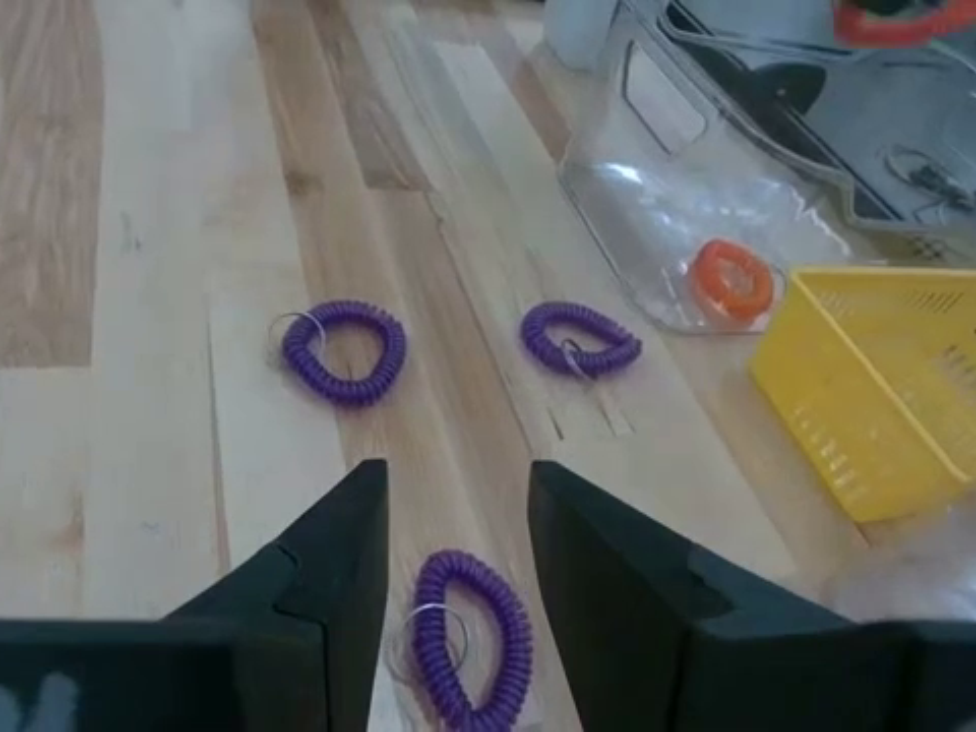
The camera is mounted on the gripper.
Q: Forward distance along the approach axis, fingertips to the purple spring keychain at [450, 566] in cm? Roughly is fine.
A: 8 cm
Q: Is the closest approach of the TCP's axis to the purple spring keychain at [450, 566] within 4 cm?
A: nope
Q: How much lateral travel brings the tool tip in line with the red-orange keychain at [741, 303] in cm? Roughly is fine.
A: right 17 cm
Q: Do we move right or left to line up with the yellow basket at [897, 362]?
A: right
Q: How much distance separates the camera from the red-orange keychain at [741, 303] in cm? Roughly is fine.
A: 35 cm
